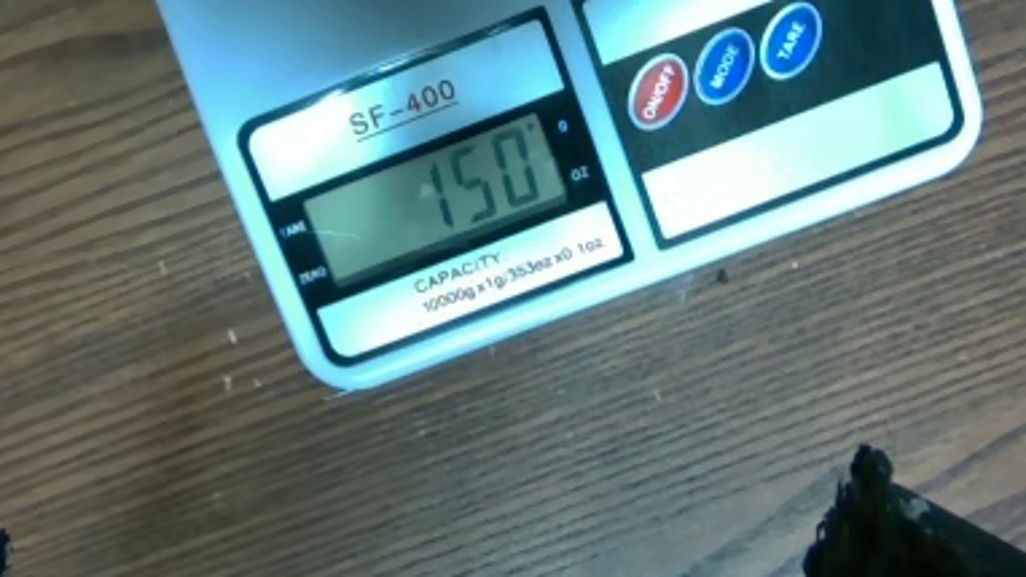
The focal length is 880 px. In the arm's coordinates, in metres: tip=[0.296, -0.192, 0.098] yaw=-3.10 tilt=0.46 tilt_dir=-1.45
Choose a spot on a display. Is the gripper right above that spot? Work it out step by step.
Display: at (482, 183)
Spot straight below the gripper: (440, 371)
Error right in the picture ≈ 0.009 m
Error up in the picture ≈ 0.041 m
Picture right, in the arm's axes = (cos(yaw), sin(yaw)) = (cos(-3.10), sin(-3.10)) = (-0.999, -0.042)
Picture up, in the arm's axes = (-sin(yaw), cos(yaw)) = (0.042, -0.999)
Move = error right × picture right + error up × picture up = 0.009 × (-0.999, -0.042) + 0.041 × (0.042, -0.999) = (-0.007, -0.041) m
Target = tip + move = (0.296, -0.192) + (-0.007, -0.041) = (0.289, -0.233) m
Length of the move = √((-0.007)² + (-0.041)²) = 0.042 m
Lined up (within 0.02 m)? 0.042 ≥ 0.02, so no
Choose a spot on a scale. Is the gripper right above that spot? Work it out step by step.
Scale: at (535, 114)
Spot straight below the gripper: (440, 371)
Error right in the picture ≈ 0.019 m
Error up in the picture ≈ 0.054 m
Picture right, in the arm's axes = (cos(yaw), sin(yaw)) = (cos(-3.10), sin(-3.10)) = (-0.999, -0.042)
Picture up, in the arm's axes = (-sin(yaw), cos(yaw)) = (0.042, -0.999)
Move = error right × picture right + error up × picture up = 0.019 × (-0.999, -0.042) + 0.054 × (0.042, -0.999) = (-0.017, -0.055) m
Target = tip + move = (0.296, -0.192) + (-0.017, -0.055) = (0.279, -0.247) m
Length of the move = √((-0.017)² + (-0.055)²) = 0.058 m
Lined up (within 0.02 m)? 0.058 ≥ 0.02, so no
